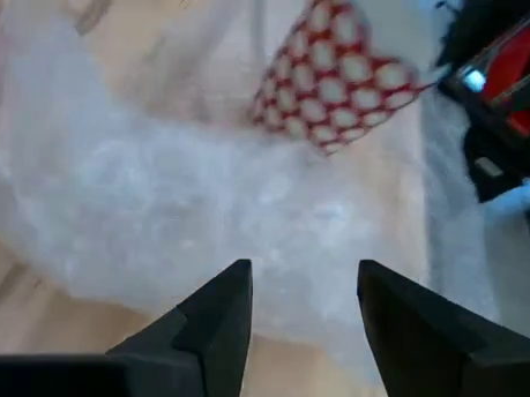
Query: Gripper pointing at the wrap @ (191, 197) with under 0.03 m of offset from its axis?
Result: no
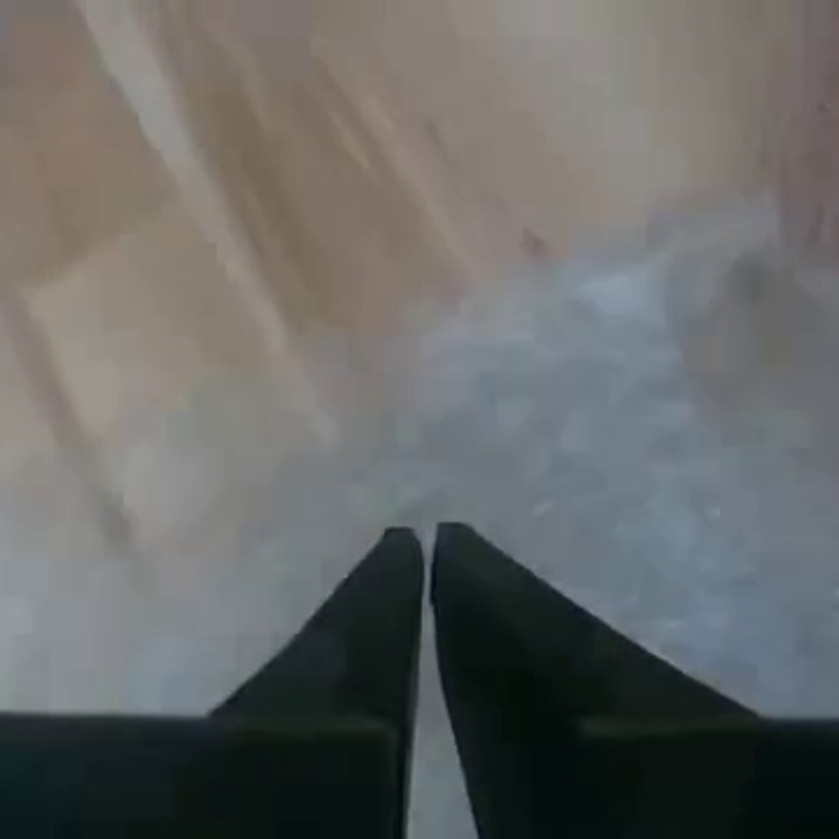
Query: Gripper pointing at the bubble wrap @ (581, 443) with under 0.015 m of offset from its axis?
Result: no
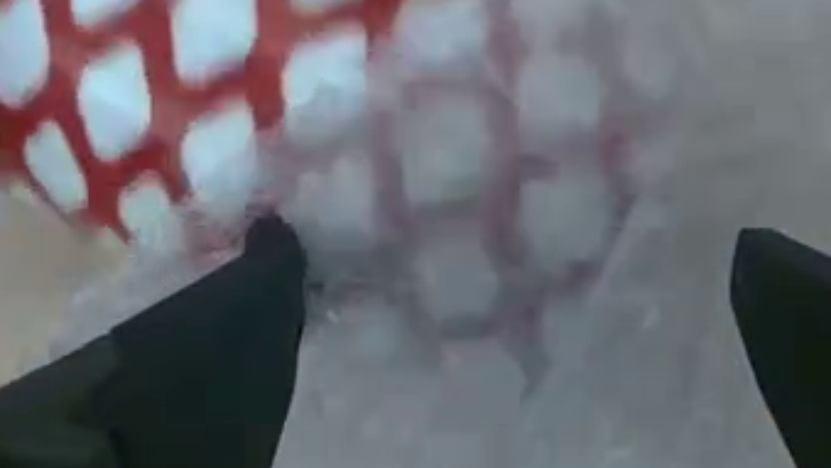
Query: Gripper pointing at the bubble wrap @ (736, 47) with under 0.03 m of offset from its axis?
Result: no
